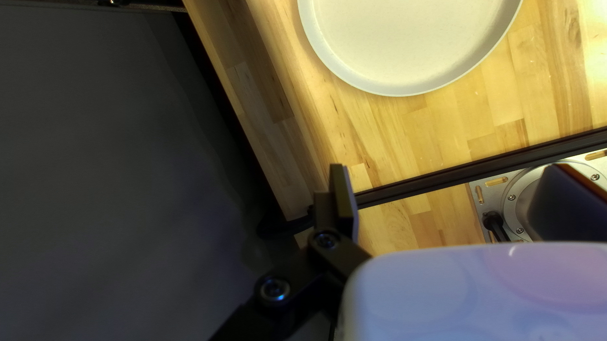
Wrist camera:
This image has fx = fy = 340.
the point at (456,283) z distance from camera	7 cm
further back: the point at (253,39) or the point at (538,290)	The point at (253,39)
the point at (246,273) depth estimate	59 cm
